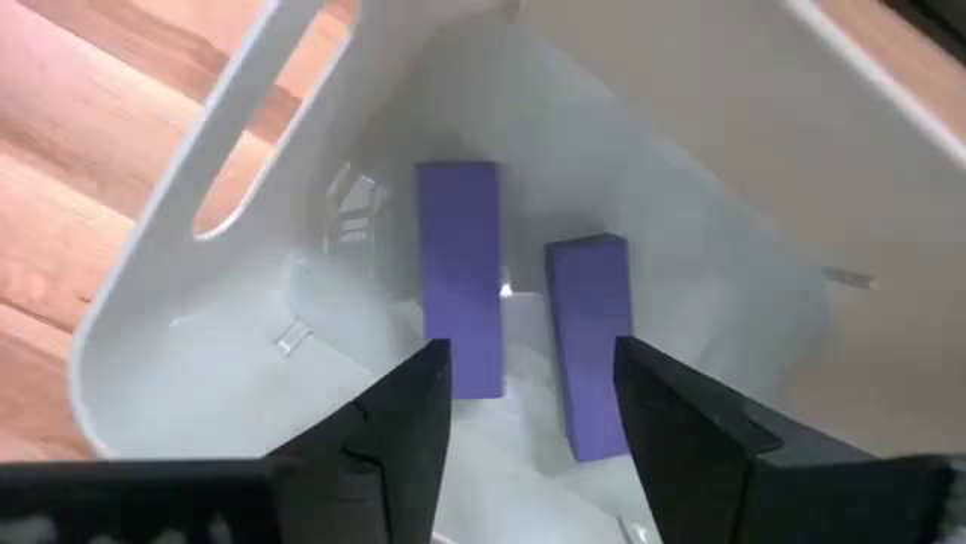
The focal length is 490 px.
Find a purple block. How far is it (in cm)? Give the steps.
Location: (458, 183)
Opposite edges: (457, 162), (467, 397)
Apparent span = √((467 - 457)² + (397 - 162)²) = 235 px
True span ≈ 7.5 cm
Depth = focal length × true span / apparent span = 490 × 7.5 / 235 = 15.6 cm
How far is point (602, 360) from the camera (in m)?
0.167
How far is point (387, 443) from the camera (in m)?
0.062
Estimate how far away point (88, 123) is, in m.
0.153
